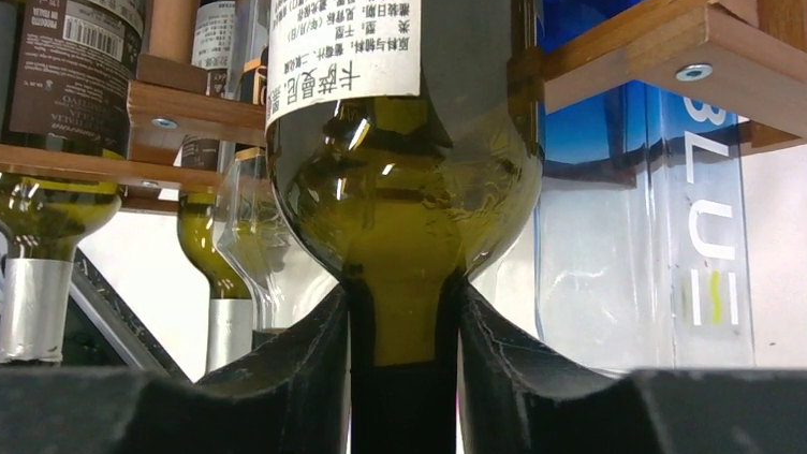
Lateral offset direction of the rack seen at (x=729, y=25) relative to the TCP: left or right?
The rack seen at (x=729, y=25) lies to the gripper's right.

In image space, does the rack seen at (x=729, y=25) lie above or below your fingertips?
The rack seen at (x=729, y=25) appears above the fingertips in the photo.

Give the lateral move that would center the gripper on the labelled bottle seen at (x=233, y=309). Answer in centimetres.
Laterally, the labelled bottle seen at (x=233, y=309) lies away from the gripper tips by 10.9 centimetres left.

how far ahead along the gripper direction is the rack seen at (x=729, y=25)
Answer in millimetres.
Depth-wise, along the approach, the rack seen at (x=729, y=25) lies in front of the fingers by 19 millimetres.

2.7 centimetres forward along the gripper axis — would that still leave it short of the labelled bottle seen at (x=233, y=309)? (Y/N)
Y

